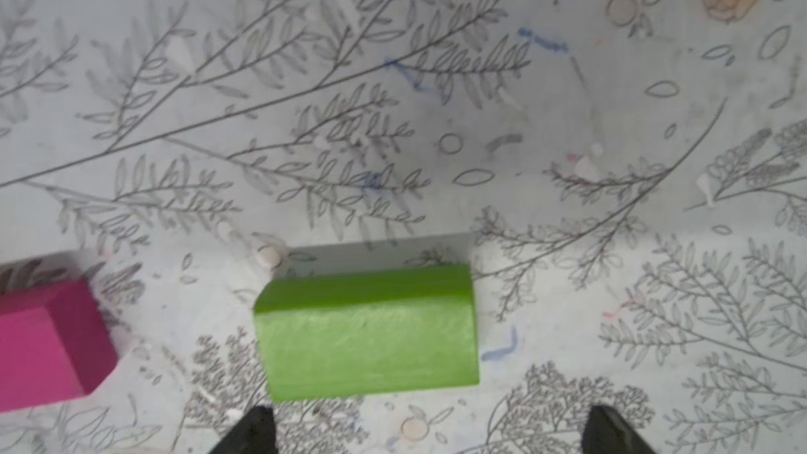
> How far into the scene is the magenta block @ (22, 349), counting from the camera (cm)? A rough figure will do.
12 cm
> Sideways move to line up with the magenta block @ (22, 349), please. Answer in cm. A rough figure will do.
left 11 cm
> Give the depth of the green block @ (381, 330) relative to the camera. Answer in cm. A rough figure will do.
12 cm
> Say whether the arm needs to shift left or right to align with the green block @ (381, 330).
left
